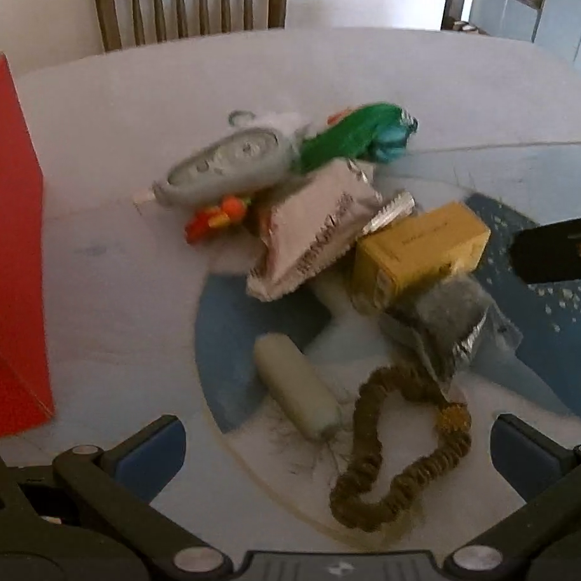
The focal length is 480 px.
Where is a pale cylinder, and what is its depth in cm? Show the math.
Pixel: (298, 391)
Opposite edges: (259, 338), (332, 433)
Size in the image = sqrt((332 - 259)^2 + (433 - 338)^2) = 120 px
Real size: about 5.1 cm
Distance from the camera = focal length * real size / size in the image = 480 * 5.1 / 120 = 20.4 cm
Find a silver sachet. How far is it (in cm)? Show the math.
Pixel: (313, 229)
Opposite edges: (256, 263), (372, 180)
Size in the image = sqrt((372 - 256)^2 + (263 - 180)^2) = 143 px
Real size: about 7.2 cm
Distance from the camera = focal length * real size / size in the image = 480 * 7.2 / 143 = 24.2 cm
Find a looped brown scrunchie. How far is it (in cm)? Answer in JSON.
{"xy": [395, 454], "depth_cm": 19.5}
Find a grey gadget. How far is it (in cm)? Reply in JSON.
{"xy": [224, 165], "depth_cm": 26.1}
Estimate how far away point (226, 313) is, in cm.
23.6
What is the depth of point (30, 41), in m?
0.837
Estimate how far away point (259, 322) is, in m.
0.233
